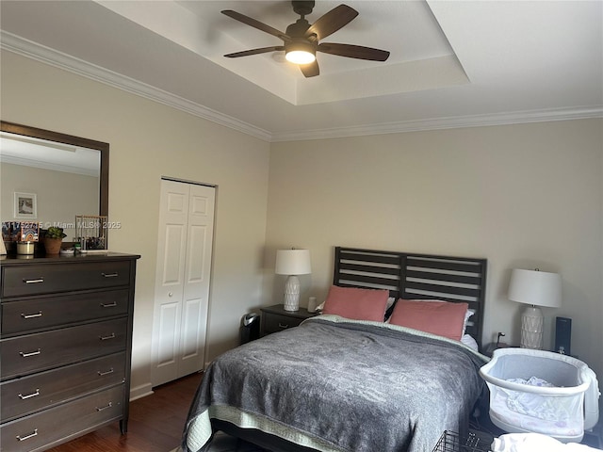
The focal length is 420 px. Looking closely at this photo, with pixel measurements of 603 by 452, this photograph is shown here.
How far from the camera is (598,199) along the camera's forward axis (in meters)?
3.29

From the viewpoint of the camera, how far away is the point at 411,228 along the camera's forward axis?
404 centimetres

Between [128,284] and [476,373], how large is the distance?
245cm

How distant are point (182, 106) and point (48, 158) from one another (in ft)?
4.13

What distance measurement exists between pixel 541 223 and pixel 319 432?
2.51 m

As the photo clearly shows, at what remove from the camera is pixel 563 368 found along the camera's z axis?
276 cm

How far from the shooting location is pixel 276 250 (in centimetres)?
479

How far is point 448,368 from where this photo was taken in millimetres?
2654

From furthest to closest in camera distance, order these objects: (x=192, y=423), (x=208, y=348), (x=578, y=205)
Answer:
(x=208, y=348) → (x=578, y=205) → (x=192, y=423)

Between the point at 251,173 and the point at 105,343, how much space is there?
2.43m

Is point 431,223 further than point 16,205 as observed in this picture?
Yes

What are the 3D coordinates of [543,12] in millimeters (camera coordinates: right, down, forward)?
(1164, -1028, 2041)

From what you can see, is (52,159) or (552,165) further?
(552,165)

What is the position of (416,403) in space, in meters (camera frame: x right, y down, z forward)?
(0.58, 0.89, 2.13)

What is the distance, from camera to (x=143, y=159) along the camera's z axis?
11.4 ft

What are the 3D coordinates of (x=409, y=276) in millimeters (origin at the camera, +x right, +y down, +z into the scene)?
(1009, 471, 3961)

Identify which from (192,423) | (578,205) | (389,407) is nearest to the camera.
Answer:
(389,407)

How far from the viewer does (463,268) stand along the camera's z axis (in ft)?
12.2

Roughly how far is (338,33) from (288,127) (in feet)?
5.91

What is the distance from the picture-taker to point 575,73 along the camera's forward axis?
2.70 m

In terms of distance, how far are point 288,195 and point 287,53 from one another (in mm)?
2556

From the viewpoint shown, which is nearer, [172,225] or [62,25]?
[62,25]

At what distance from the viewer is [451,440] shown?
221cm
